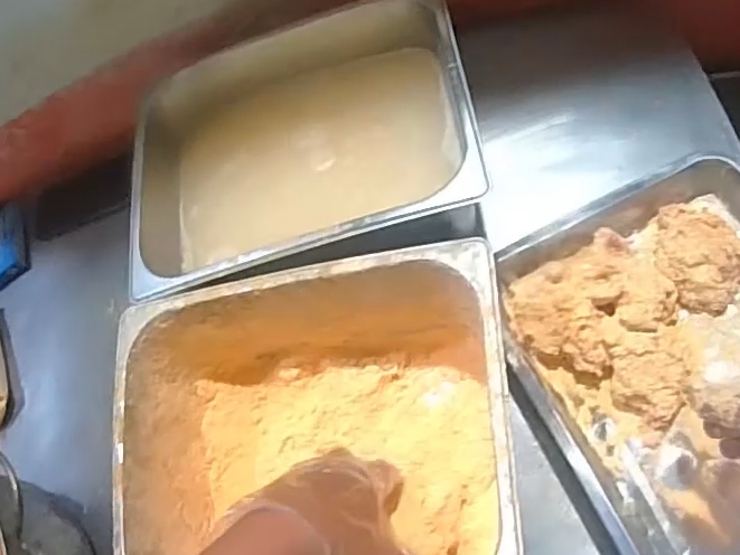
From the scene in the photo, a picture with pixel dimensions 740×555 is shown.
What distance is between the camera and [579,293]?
22.41 inches

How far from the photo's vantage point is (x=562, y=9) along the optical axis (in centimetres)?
71.3

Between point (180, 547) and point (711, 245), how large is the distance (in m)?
0.534

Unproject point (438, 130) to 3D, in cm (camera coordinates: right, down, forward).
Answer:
(6.0, -13.7, 62.5)

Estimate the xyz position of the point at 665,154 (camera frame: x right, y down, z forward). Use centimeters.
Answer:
(28.7, -13.2, 63.5)

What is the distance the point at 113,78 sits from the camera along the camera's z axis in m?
0.726

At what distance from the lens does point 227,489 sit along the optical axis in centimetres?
62.3

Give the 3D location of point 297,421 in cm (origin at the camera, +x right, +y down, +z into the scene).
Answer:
(-6.9, 13.2, 63.0)

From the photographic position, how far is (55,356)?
31.52 inches

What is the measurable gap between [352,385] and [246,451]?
0.128m

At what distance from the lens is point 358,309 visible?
1.885 ft

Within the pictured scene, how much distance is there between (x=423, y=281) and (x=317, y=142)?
19.5 cm

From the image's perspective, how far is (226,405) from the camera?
25.55 inches

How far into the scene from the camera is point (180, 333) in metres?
0.580

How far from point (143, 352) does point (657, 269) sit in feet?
1.472

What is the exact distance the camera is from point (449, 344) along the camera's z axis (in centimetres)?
61.5
